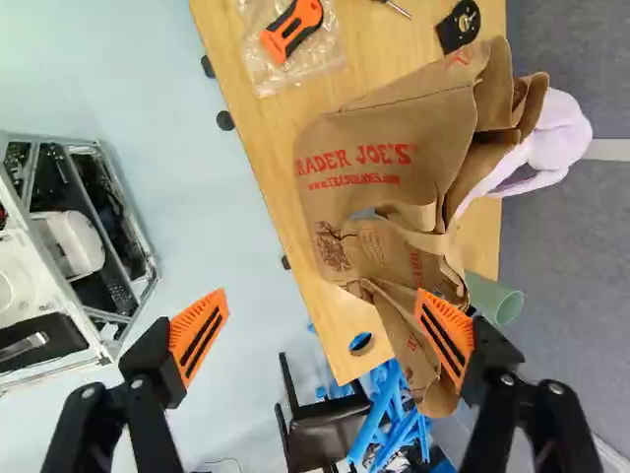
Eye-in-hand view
Of pixel 60,98 and pixel 259,106, the one farther from the camera is pixel 60,98.
The vector from pixel 219,154 to pixel 259,106 has a length of 0.72m.
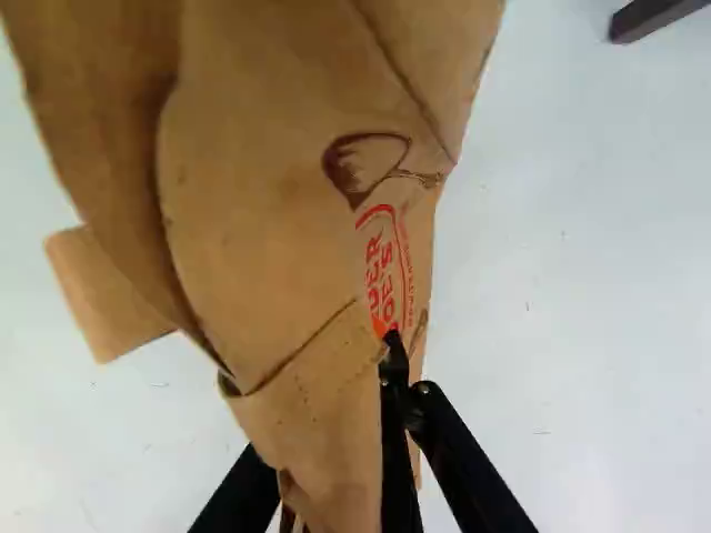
Of pixel 572,378 and pixel 588,169, the one farther from the camera is pixel 572,378.
The vector from pixel 158,364 to pixel 570,173 has a length of 0.65m.
